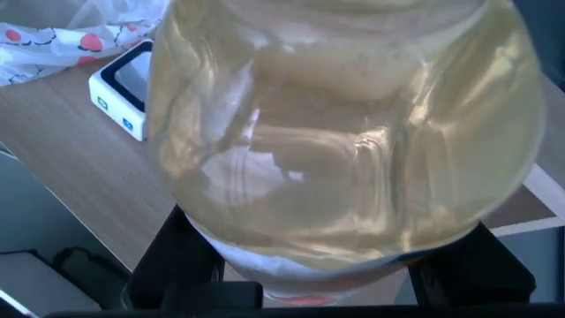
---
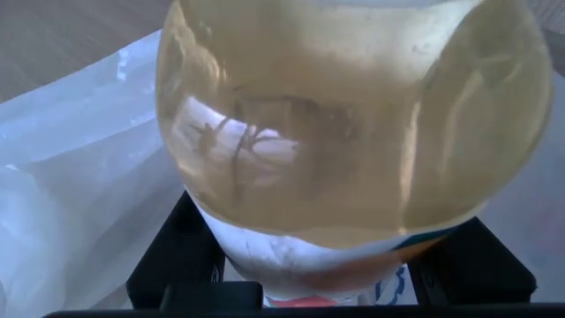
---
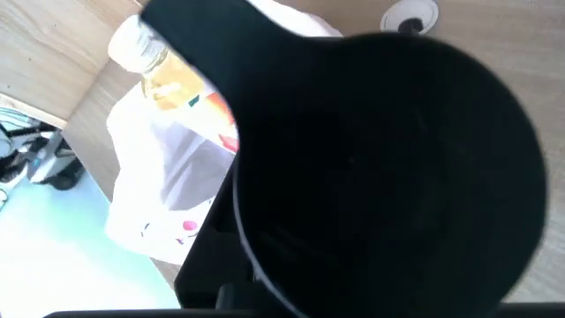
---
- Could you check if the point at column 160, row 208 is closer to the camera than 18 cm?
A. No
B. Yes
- A
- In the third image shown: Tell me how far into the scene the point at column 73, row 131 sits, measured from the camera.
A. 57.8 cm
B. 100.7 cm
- A
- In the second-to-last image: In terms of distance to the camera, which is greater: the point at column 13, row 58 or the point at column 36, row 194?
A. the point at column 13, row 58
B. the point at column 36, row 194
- A
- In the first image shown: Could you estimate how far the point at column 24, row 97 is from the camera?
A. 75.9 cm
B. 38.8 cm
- B
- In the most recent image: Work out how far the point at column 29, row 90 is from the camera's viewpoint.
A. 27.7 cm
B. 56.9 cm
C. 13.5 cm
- B
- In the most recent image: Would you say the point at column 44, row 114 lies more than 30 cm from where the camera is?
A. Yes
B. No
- A
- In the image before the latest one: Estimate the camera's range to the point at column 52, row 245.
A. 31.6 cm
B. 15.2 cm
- B
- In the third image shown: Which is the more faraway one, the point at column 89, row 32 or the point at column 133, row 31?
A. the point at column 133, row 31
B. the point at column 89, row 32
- B
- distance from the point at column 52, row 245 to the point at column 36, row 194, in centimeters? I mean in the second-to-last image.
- 2.8 cm
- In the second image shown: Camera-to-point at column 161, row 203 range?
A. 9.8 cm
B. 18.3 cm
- B
